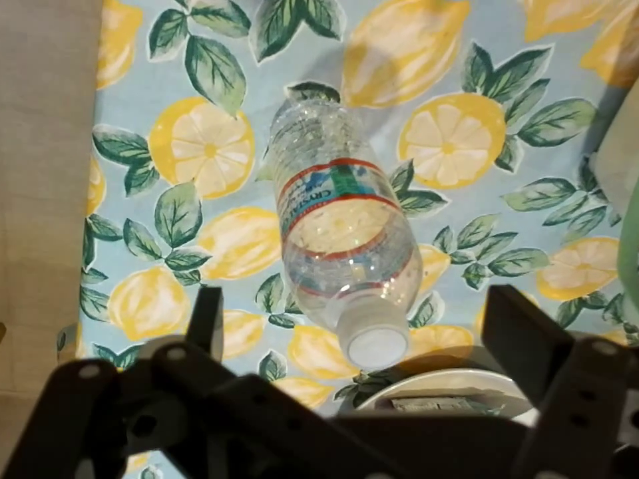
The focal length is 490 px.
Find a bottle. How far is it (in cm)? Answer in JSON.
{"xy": [351, 258], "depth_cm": 20.4}
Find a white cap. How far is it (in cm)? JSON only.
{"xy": [372, 328], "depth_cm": 18.5}
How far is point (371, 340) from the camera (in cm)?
18.8
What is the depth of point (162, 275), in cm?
41.1
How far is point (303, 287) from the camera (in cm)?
21.6
